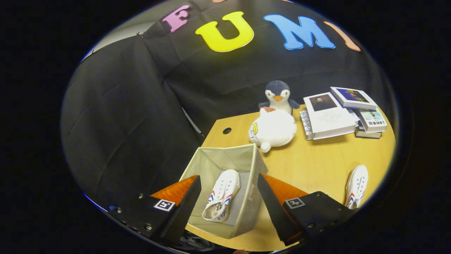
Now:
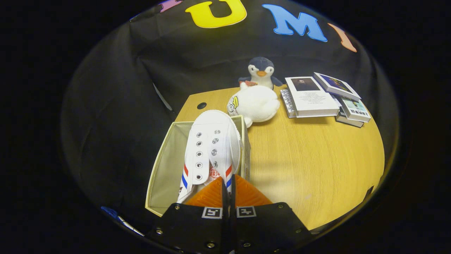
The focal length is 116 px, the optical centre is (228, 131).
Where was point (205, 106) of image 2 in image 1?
[230, 131]
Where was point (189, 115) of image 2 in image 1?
[215, 140]
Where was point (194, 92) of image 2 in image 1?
[220, 117]
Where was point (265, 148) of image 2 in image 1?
[283, 172]
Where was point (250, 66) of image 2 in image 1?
[267, 91]
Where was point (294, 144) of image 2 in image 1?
[311, 166]
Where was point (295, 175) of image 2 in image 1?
hidden
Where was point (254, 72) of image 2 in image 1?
[271, 97]
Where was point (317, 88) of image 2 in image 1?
[335, 104]
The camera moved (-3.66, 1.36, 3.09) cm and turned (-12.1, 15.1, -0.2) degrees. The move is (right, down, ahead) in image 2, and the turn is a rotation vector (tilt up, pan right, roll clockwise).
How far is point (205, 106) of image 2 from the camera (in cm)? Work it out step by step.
Match in image 1: (230, 131)
Lens distortion: too large to triangulate
Depth by eye: about 58.2 cm
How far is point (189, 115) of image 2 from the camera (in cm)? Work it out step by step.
Match in image 1: (215, 140)
Lens distortion: small
Without the rotation = (215, 140) rotated by (12.1, -15.1, 0.2) degrees = (182, 115)
Parallax in x = 182 - 189 = -7 px, too small to triangulate
Depth by eye: about 58.3 cm
